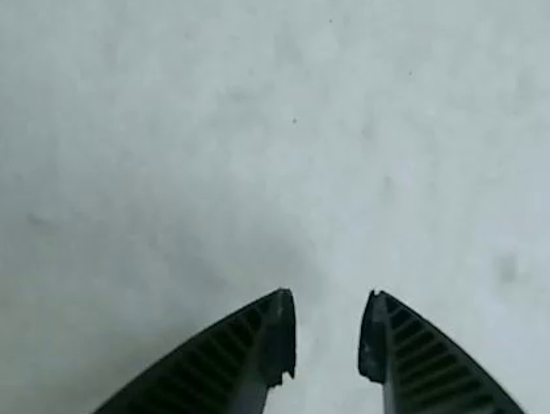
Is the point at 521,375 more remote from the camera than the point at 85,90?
yes
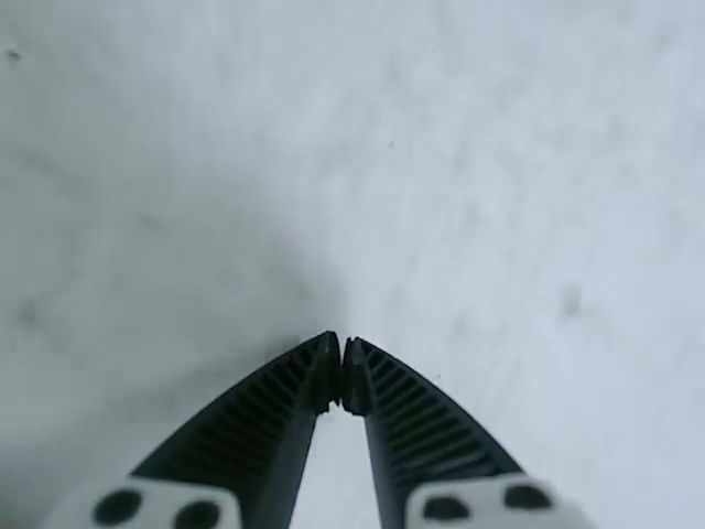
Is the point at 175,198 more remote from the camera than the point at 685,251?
no
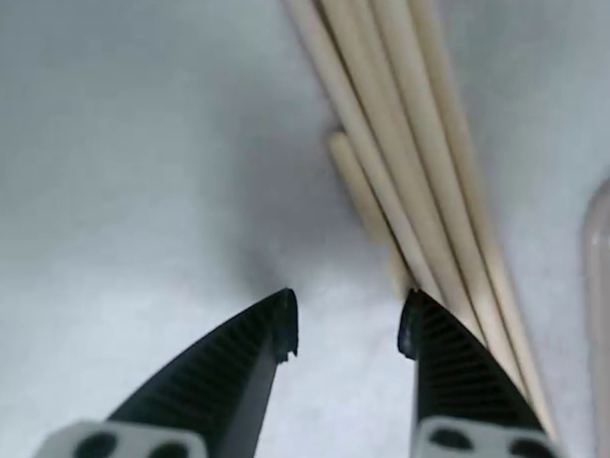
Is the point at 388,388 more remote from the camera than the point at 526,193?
yes
